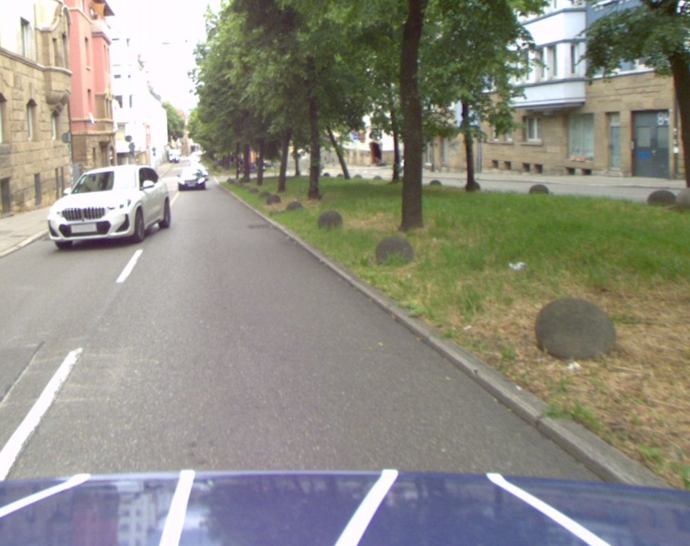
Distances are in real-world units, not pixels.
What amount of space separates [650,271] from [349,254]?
13.7 feet

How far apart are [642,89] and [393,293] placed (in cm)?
2458

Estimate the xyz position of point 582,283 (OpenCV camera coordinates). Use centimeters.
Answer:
(226, 4, 708)

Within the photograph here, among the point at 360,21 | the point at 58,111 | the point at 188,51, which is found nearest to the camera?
the point at 360,21

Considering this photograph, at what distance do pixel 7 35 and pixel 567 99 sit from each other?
25280 millimetres

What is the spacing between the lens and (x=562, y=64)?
30.7 meters

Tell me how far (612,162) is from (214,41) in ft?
64.1

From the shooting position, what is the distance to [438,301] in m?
6.70

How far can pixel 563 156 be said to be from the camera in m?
33.6

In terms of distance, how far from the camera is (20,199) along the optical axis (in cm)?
1903

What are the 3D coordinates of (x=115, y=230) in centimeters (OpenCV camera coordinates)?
(-443, -73, 1087)

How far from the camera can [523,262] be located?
780cm

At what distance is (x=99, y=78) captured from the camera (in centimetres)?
3565

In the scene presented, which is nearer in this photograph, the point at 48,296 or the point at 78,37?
the point at 48,296

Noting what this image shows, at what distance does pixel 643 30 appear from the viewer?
10911 millimetres

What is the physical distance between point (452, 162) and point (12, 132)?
3378 centimetres

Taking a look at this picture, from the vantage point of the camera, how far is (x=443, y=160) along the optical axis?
4797 cm

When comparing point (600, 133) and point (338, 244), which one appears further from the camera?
point (600, 133)

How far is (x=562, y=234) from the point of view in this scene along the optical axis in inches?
371

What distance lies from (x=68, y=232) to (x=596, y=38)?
33.2ft

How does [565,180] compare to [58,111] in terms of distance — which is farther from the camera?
[565,180]

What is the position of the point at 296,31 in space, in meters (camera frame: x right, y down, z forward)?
(-0.98, -4.76, 11.52)

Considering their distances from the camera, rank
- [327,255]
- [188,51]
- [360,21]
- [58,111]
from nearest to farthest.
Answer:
[360,21]
[327,255]
[58,111]
[188,51]
